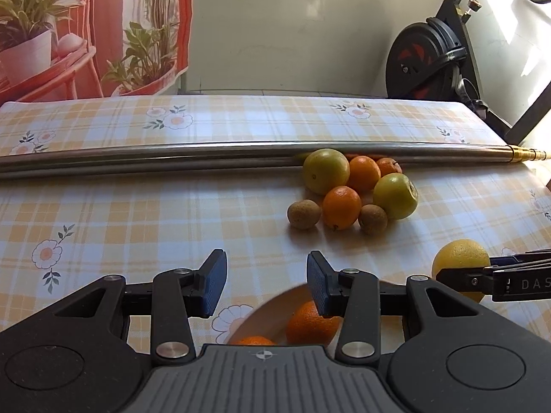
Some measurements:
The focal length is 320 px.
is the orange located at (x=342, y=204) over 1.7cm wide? Yes.
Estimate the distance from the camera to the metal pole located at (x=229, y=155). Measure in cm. 32cm.
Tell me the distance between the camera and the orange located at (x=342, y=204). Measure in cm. 28cm.
